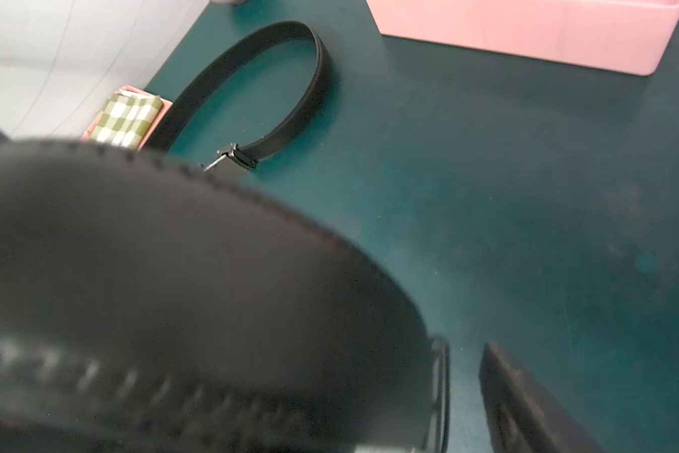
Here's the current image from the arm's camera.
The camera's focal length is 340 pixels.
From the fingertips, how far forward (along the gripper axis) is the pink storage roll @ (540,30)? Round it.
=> 28 centimetres.
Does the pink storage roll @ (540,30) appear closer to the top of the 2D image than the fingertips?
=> Yes.
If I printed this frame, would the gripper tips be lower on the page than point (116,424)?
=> No.
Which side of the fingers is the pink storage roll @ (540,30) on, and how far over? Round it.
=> 18 centimetres right.
